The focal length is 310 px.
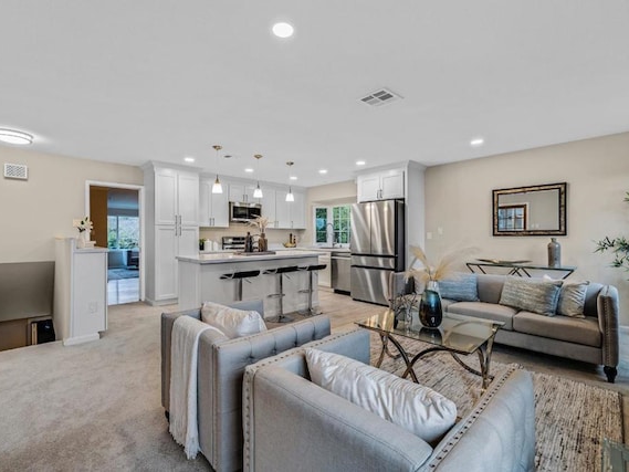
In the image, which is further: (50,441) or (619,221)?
(619,221)

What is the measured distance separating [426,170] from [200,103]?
4.32m

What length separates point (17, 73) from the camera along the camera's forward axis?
234 cm

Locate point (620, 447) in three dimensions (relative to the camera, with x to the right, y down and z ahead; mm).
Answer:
(1268, 876, 1335)

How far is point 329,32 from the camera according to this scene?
6.46ft

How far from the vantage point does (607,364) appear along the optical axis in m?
2.68

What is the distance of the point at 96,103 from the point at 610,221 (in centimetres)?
608

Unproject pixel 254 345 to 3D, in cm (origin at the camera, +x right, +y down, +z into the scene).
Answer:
(-31, 56, 158)

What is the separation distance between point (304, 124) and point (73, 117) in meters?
2.50

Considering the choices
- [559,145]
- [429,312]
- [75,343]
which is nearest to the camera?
[429,312]

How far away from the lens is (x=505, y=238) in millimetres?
4952

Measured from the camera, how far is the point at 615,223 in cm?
406

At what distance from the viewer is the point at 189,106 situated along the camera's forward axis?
9.88 ft

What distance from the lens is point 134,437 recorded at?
1.88 meters

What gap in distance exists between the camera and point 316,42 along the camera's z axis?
2.06m

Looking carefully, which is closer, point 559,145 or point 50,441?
point 50,441

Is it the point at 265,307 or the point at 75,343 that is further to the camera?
the point at 265,307

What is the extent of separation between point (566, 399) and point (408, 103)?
9.05 ft

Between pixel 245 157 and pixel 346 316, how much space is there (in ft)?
9.77

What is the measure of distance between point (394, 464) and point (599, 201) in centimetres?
496

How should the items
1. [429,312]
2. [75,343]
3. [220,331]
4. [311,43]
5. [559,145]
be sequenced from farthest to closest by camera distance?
[559,145]
[75,343]
[429,312]
[311,43]
[220,331]

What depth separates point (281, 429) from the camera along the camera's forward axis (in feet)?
3.76

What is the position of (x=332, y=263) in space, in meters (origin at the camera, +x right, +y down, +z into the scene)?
(0.38, 0.61, 6.85)
